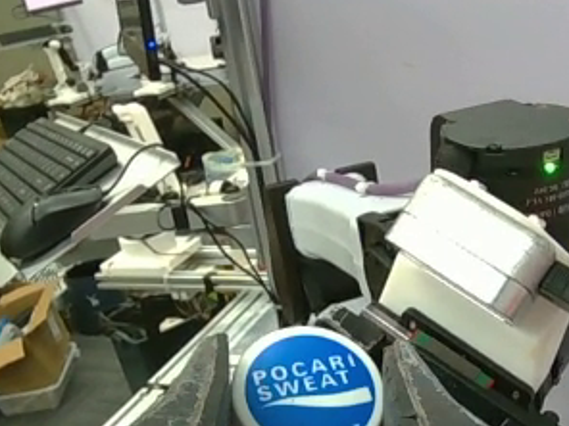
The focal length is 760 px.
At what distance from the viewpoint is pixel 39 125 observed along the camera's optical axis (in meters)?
0.979

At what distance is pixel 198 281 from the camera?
1424 mm

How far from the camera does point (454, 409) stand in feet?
0.340

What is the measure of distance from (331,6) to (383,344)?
558mm

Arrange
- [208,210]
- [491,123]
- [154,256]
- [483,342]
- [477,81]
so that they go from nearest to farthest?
[483,342] → [491,123] → [477,81] → [208,210] → [154,256]

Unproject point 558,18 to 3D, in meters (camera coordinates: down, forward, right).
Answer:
(-0.171, 0.662, 0.241)

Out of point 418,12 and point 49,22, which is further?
point 49,22

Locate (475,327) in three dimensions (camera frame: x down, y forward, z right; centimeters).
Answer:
(3.6, 23.0, 6.0)

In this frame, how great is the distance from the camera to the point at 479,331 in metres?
0.230

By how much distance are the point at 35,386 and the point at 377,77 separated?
7.588ft

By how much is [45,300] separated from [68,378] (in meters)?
0.308

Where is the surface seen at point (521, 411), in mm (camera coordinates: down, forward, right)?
(61, 223, 73)

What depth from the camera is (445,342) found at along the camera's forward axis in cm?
23.9

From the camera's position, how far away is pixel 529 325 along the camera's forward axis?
21.5cm

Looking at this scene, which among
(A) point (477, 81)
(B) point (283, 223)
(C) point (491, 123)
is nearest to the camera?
(C) point (491, 123)

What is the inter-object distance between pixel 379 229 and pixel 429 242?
0.580ft

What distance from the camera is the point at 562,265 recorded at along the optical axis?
0.197 metres

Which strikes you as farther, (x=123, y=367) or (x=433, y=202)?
(x=123, y=367)

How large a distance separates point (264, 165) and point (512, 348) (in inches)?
23.86

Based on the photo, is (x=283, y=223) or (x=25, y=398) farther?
(x=25, y=398)

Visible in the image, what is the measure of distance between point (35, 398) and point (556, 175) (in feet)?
8.736

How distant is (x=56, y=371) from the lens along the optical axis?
2.735m

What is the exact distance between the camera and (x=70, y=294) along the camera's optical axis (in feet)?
10.302
